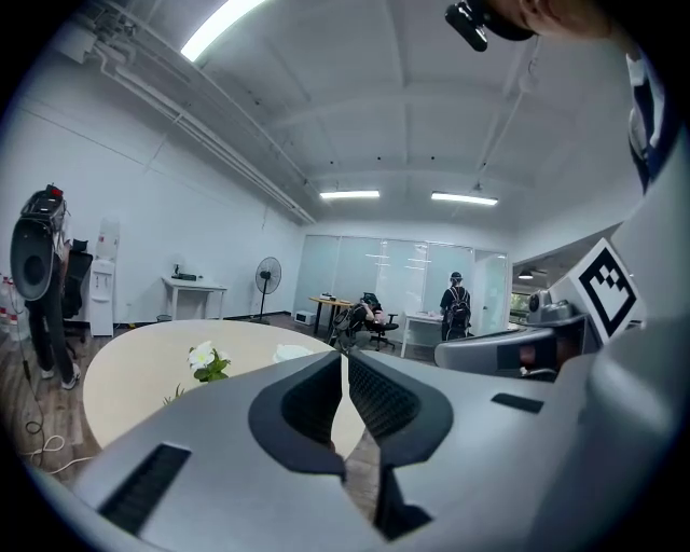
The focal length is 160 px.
Operator: Tell me how far into the scene the spot at (460, 234) sits, measured from the camera.
A. 3.3 meters
B. 5.7 meters
Robot: A
Operator: Of the spot at (380, 337) and the spot at (344, 259), which sits deeper in the scene?
A. the spot at (380, 337)
B. the spot at (344, 259)
Robot: B
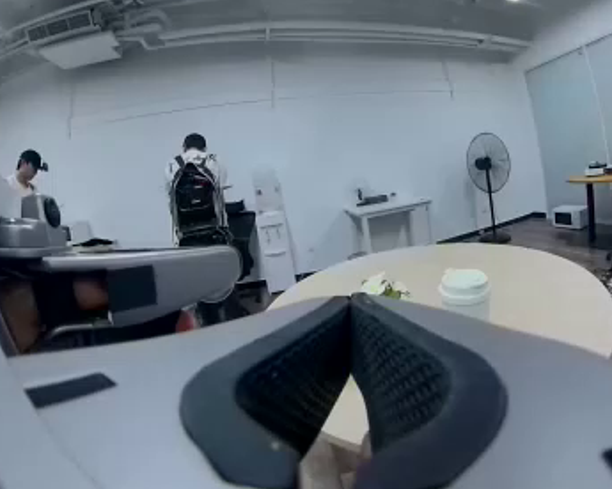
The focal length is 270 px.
Operator: Tell me how far into the scene the spot at (350, 146) sits, measured from the camera.
A. 5.3 meters
B. 2.8 meters
Robot: B
Operator: Of the spot at (534, 170) and the spot at (556, 32), which sits deeper in the scene?
A. the spot at (534, 170)
B. the spot at (556, 32)
Robot: A
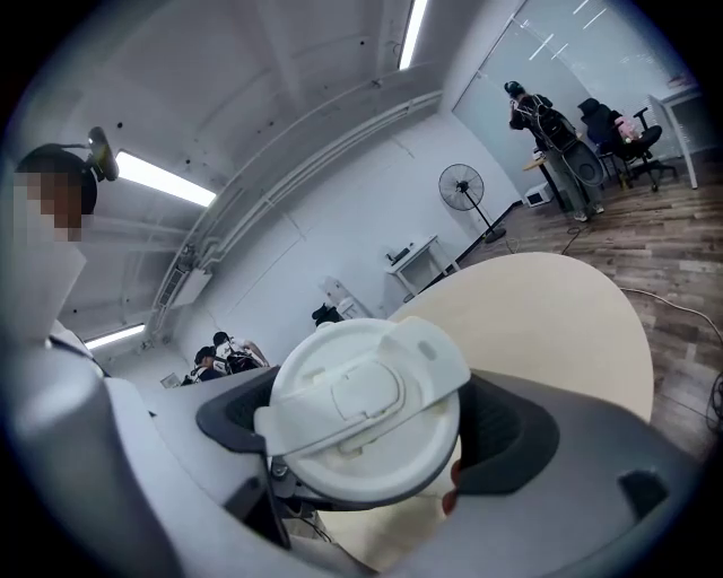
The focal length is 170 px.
Operator: Tell me how far into the scene the spot at (287, 148) sits, measured from the camera.
A. 1.2 meters
B. 2.0 meters
C. 0.7 meters
D. 3.3 meters
Robot: B
Operator: Of the spot at (340, 377) and the spot at (498, 177), which sits deeper in the scene?
A. the spot at (340, 377)
B. the spot at (498, 177)
Robot: B
